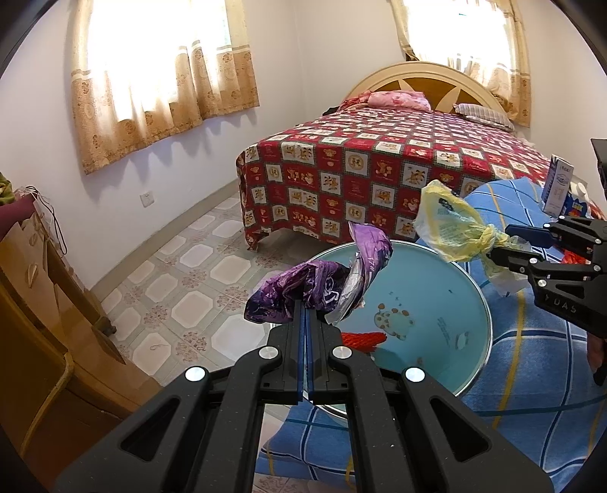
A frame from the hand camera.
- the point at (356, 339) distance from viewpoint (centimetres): 34.7
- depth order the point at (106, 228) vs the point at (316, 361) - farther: point at (106, 228)
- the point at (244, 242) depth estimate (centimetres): 134.7
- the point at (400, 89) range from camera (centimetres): 188.6
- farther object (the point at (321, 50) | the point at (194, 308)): point at (321, 50)
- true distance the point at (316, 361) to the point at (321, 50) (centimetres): 304.2
